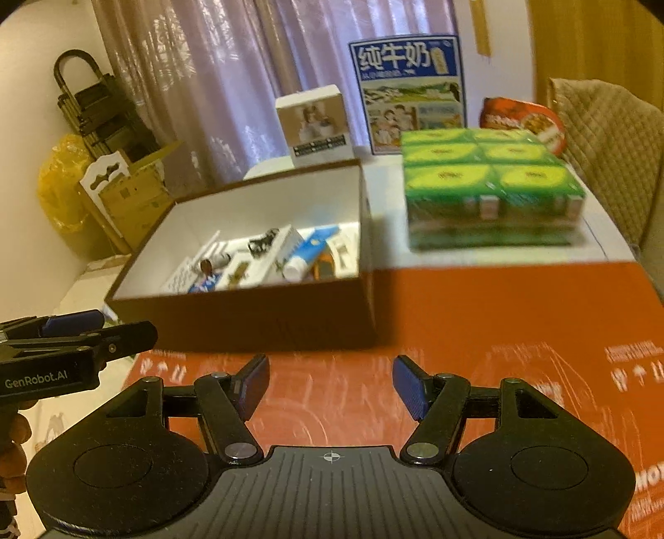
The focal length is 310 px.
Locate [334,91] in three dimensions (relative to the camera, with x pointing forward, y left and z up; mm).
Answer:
(536, -5, 390)

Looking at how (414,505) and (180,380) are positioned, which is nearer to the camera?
(414,505)

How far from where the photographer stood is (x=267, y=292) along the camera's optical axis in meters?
0.285

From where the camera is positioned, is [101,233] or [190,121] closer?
[101,233]

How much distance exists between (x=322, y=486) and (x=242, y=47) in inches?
68.49

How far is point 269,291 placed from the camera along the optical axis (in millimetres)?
285

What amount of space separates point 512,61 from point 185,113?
1.680m

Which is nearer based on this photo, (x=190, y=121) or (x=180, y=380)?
(x=180, y=380)

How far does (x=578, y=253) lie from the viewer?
0.355m

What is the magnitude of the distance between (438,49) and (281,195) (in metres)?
0.433

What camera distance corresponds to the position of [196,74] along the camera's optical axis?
1.288 m

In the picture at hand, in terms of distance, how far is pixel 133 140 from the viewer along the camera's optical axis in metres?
1.487

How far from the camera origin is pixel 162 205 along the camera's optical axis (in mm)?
1100

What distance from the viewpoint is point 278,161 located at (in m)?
0.776

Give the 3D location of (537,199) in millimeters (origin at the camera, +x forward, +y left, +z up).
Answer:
(330, -269, 113)

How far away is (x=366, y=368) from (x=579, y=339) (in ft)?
0.855

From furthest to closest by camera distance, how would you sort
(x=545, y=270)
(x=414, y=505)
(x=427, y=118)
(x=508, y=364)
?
(x=427, y=118), (x=545, y=270), (x=508, y=364), (x=414, y=505)

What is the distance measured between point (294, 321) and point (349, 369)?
82 millimetres

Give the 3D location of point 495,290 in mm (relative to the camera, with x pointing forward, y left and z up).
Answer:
(359, -209, -5)

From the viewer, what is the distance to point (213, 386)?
3.35 inches

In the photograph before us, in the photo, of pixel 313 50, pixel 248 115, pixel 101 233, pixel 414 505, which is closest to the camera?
pixel 414 505

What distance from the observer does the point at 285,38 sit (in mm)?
1103

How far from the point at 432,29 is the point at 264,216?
134.1 centimetres
